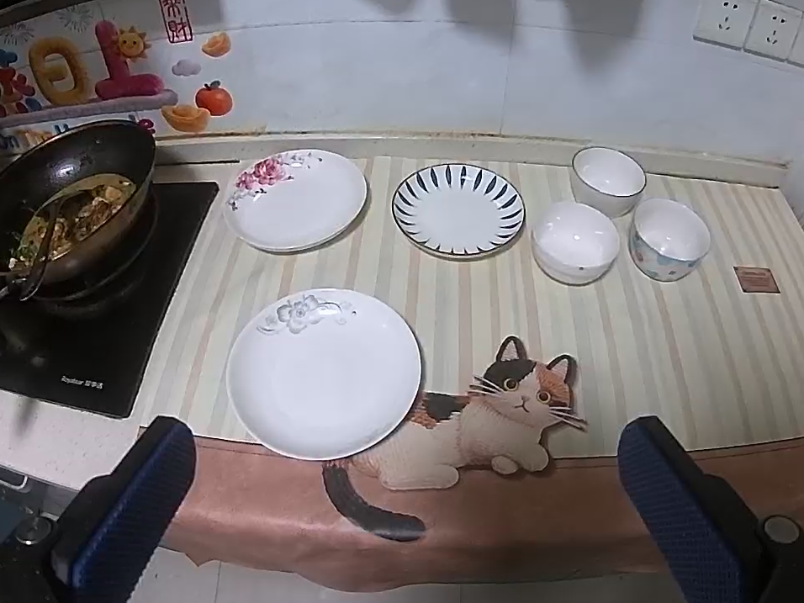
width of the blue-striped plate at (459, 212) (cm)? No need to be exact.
Around 19cm.

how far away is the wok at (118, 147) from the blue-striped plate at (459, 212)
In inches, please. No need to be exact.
Around 21in.

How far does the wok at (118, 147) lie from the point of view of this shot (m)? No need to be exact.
Around 0.69m.

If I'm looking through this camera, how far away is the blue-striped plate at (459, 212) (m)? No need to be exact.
Around 0.74m.

